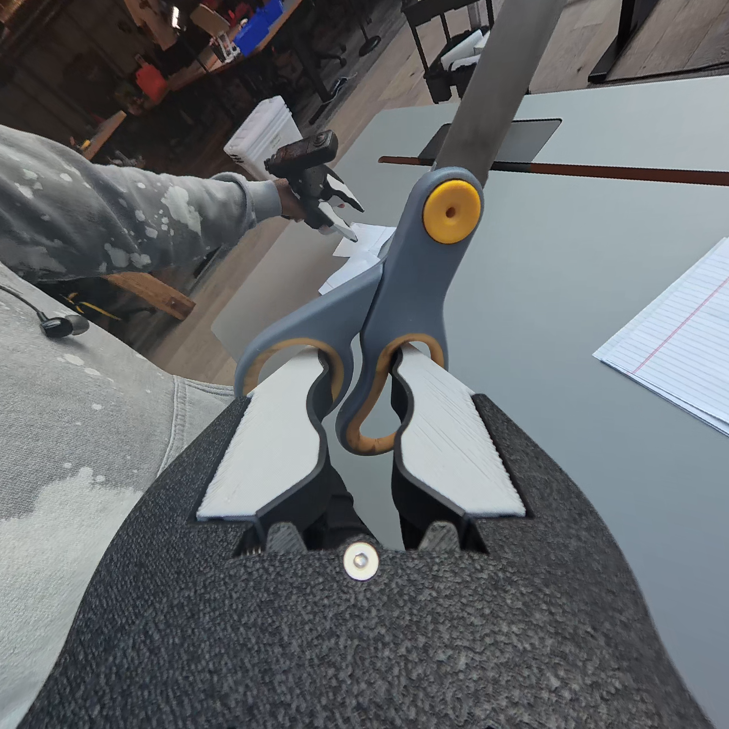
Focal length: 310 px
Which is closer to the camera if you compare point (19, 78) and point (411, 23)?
Point (411, 23).
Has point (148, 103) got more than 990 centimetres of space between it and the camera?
No.
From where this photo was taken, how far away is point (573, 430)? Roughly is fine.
33 centimetres.
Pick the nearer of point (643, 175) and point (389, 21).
Point (643, 175).
